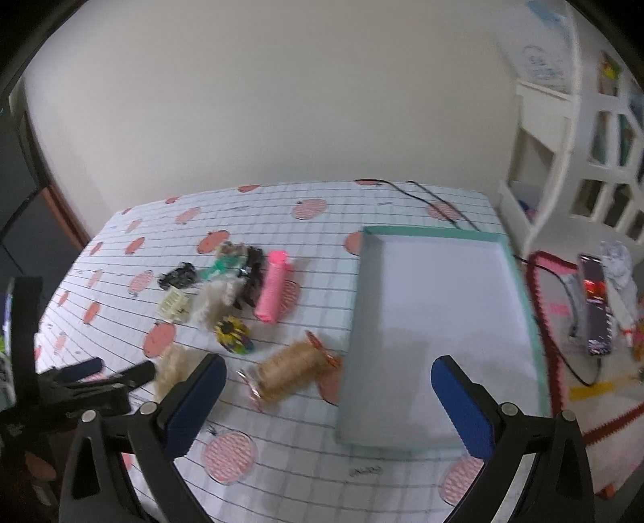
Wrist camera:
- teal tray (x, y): (523, 295)
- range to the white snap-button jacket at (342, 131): not in frame
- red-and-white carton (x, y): red-and-white carton not found
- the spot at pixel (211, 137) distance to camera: 54.6 cm
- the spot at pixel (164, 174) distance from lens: 65.4 cm
